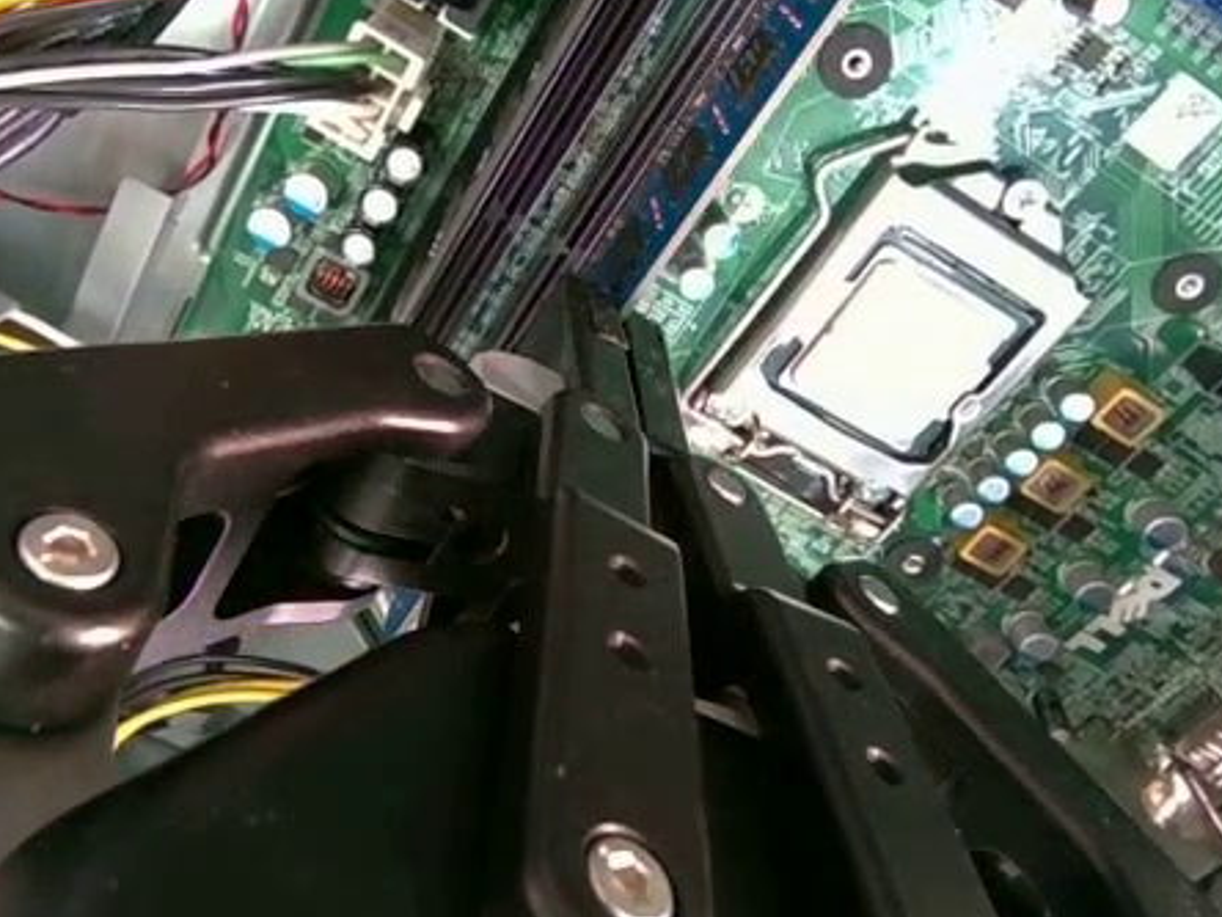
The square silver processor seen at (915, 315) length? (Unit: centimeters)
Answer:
7.1 cm, roughly.
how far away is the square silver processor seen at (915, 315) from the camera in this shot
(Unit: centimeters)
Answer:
About 19.7 cm.
